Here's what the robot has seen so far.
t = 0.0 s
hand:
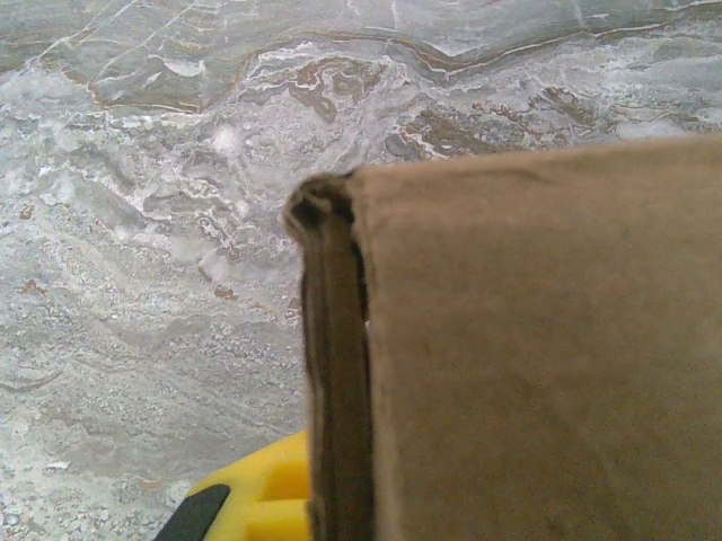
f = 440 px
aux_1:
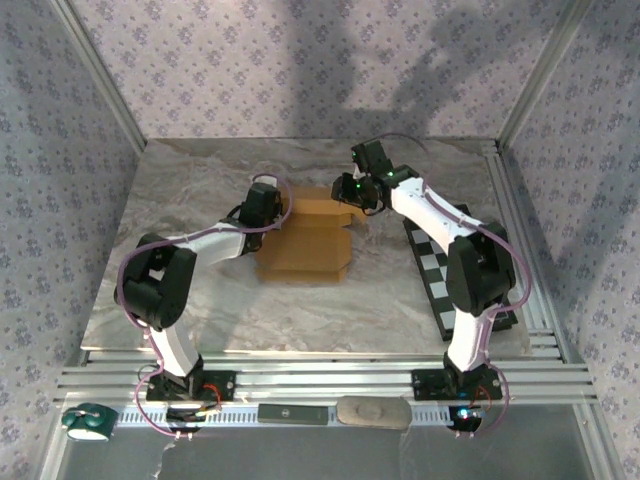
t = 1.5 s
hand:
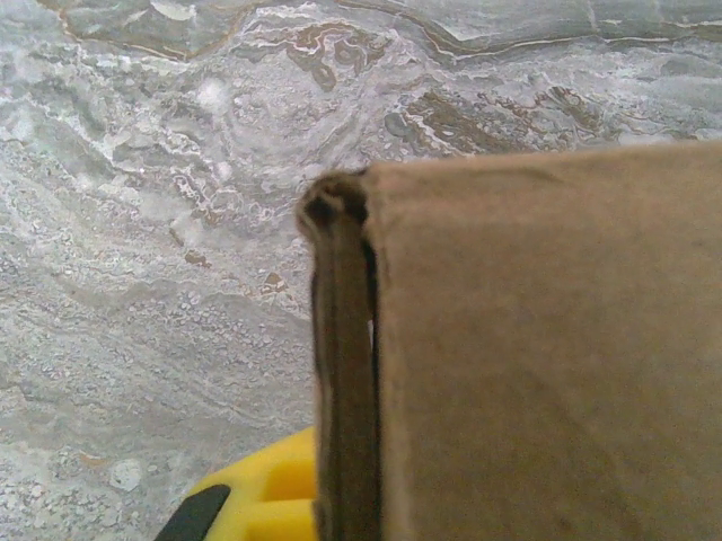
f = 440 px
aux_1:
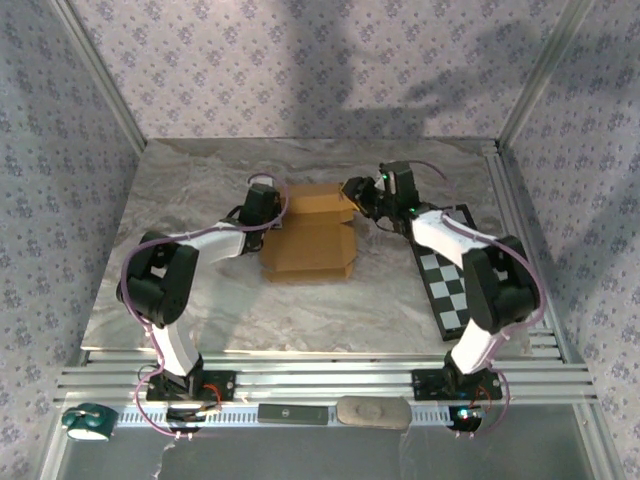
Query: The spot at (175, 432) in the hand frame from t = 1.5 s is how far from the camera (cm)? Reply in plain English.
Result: The distance from the camera to the spot at (175, 432) in the hand frame from t = 1.5 s is 15.6 centimetres.
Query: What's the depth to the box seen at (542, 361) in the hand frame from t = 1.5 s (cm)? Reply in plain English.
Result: The distance between the lens and the box seen at (542, 361) in the hand frame from t = 1.5 s is 4.9 centimetres.
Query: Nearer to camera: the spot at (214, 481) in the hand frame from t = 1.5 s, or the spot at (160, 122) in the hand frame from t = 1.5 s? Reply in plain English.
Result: Checking the spot at (214, 481) in the hand frame from t = 1.5 s against the spot at (160, 122) in the hand frame from t = 1.5 s, the one with less depth is the spot at (214, 481) in the hand frame from t = 1.5 s.
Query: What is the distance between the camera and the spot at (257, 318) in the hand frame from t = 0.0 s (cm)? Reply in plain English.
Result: The distance between the lens and the spot at (257, 318) in the hand frame from t = 0.0 s is 19.3 centimetres.
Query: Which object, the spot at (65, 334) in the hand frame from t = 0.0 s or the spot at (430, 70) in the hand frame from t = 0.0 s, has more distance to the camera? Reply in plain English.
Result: From the camera's viewpoint, the farther of the spot at (65, 334) in the hand frame from t = 0.0 s and the spot at (430, 70) in the hand frame from t = 0.0 s is the spot at (430, 70) in the hand frame from t = 0.0 s.
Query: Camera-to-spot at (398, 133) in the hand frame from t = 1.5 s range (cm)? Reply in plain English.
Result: Along the camera's viewing axis, the spot at (398, 133) in the hand frame from t = 1.5 s is 21.2 centimetres out.
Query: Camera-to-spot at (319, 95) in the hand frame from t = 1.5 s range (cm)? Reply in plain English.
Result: The distance from the camera to the spot at (319, 95) in the hand frame from t = 1.5 s is 22.0 centimetres.
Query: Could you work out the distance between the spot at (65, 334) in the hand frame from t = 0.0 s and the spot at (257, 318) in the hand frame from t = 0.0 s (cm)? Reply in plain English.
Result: The distance separating the spot at (65, 334) in the hand frame from t = 0.0 s and the spot at (257, 318) in the hand frame from t = 0.0 s is roughly 9.0 centimetres.
